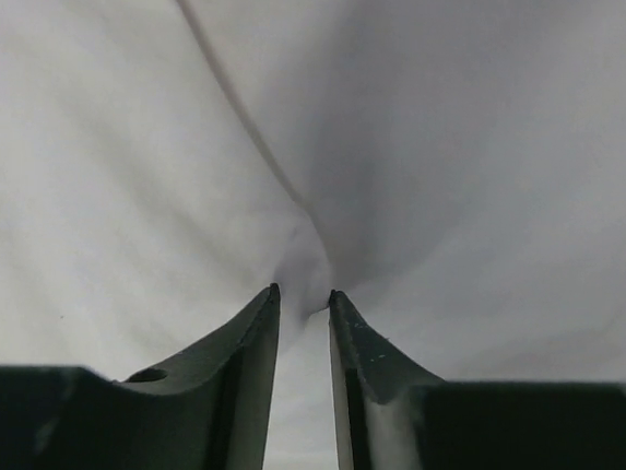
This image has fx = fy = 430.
What's the depth of the spot at (281, 107) in this frame?
0.130 m

How far is the spot at (92, 459) away from the spot at (568, 372)?
0.194 m

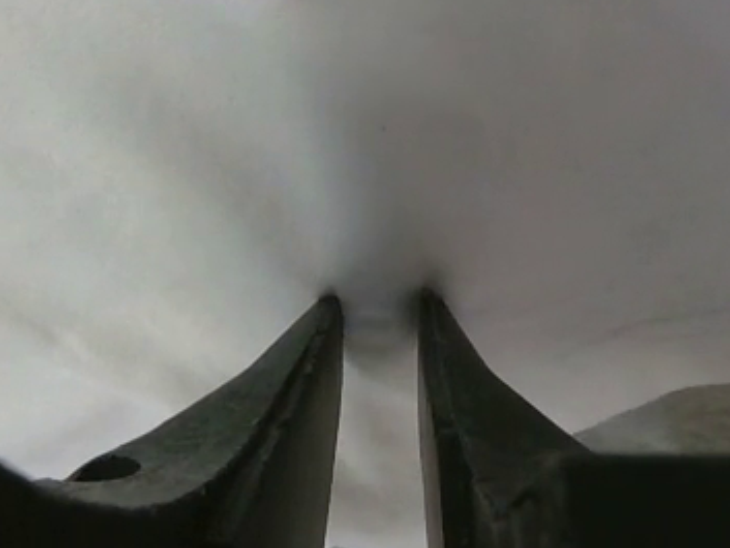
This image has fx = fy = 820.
What's the depth of the spot at (40, 280) in this frame?
0.145 m

How far is the spot at (393, 61) away from the spot at (311, 484)?
0.058 m

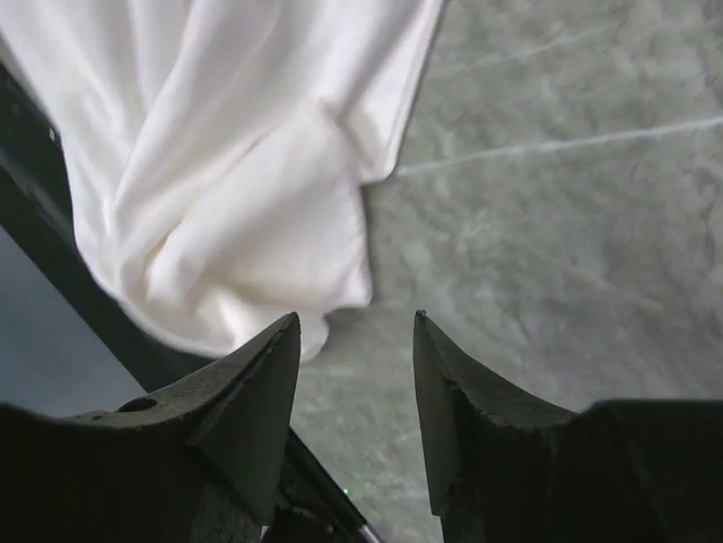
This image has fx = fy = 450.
What's the depth of the spot at (198, 520) in this frame?
0.070 m

How far is the spot at (153, 58) away from the spot at (225, 473)?
0.250 m

